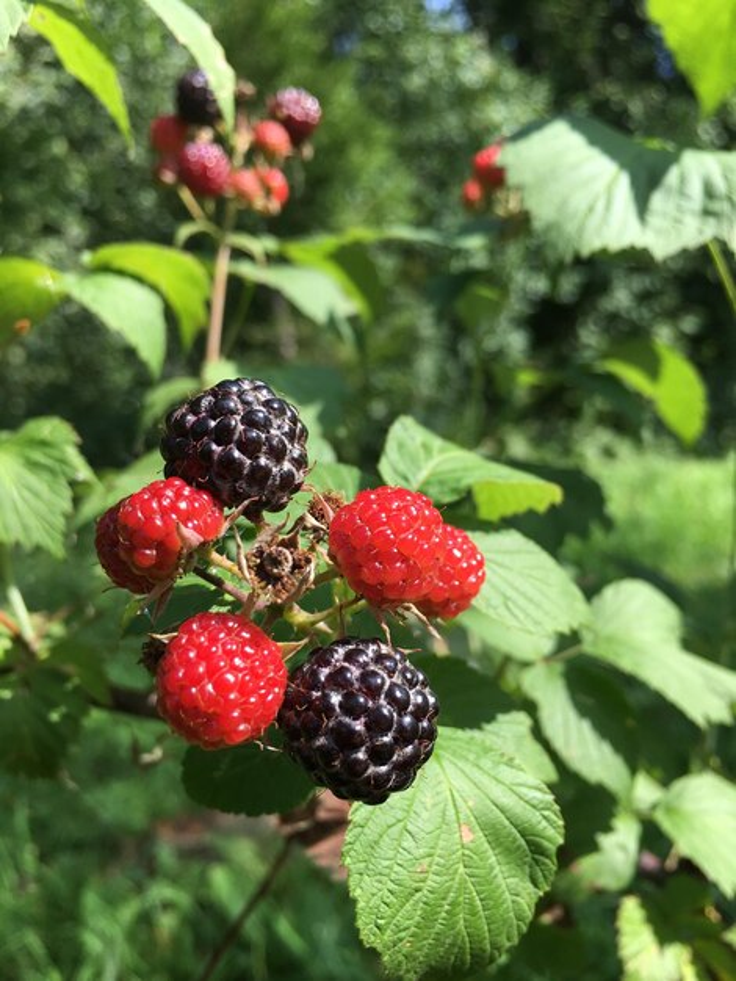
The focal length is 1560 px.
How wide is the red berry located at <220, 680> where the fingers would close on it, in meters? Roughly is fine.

0.01 m

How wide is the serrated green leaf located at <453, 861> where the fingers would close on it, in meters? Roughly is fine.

0.02 m

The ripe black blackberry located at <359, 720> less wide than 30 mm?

Yes

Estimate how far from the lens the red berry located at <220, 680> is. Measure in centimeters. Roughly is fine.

13 cm

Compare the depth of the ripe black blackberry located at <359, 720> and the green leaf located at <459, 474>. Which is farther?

The green leaf

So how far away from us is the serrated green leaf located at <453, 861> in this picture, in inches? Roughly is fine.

6 in

